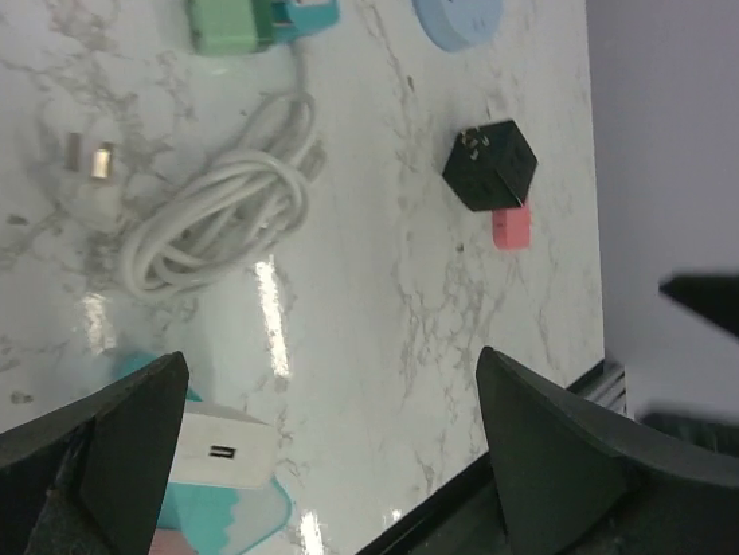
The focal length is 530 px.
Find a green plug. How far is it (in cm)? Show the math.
Pixel: (230, 18)
Opposite edges: (190, 18), (270, 11)
Size in the image = √((270 − 190)² + (18 − 11)²) = 80 px
Physical size ≈ 4.8 cm
Depth = focal length × physical size / size in the image = 530 × 4.8 / 80 = 31.8 cm
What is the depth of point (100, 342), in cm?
29.3
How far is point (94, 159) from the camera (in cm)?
28.4
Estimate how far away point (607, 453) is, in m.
0.077
